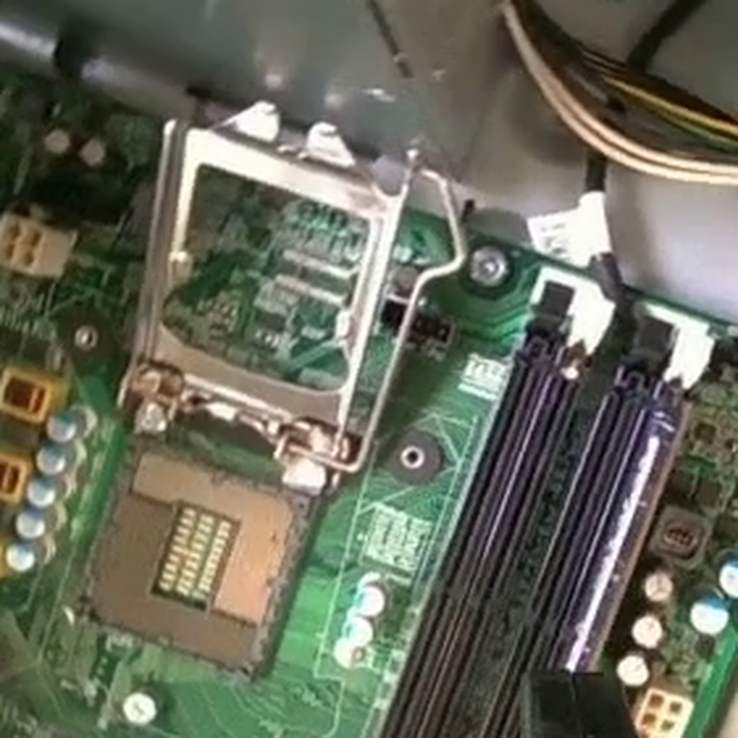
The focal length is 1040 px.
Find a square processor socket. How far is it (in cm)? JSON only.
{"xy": [198, 542], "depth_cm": 22.6}
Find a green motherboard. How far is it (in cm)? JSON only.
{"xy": [59, 607], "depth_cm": 22.8}
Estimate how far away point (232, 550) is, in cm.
22.4
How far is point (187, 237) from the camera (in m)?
0.211
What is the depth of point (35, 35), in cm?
21.9
